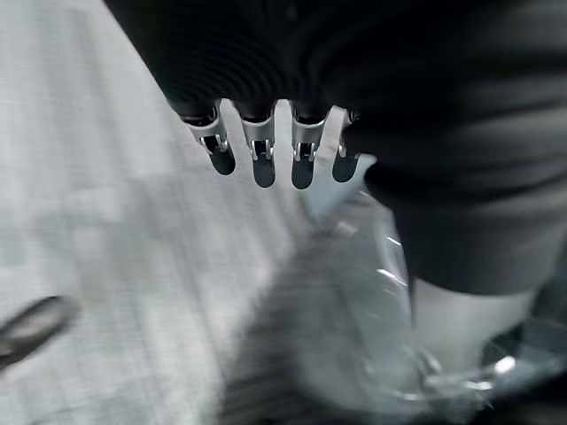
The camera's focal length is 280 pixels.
Depth of pixel (493, 208) from the viewer in centimetres?
Answer:
approximately 8.8 centimetres
whats closer to the camera pixel (101, 81) or pixel (215, 152)
Answer:
pixel (215, 152)
pixel (431, 298) vs pixel (242, 72), which is further away
Answer:
pixel (431, 298)
Give me the depth of pixel (189, 65). (in centimetres)
Answer:
approximately 6.0 centimetres
Depth to pixel (128, 258), please. (in centimetres)
Answer:
approximately 50.2 centimetres
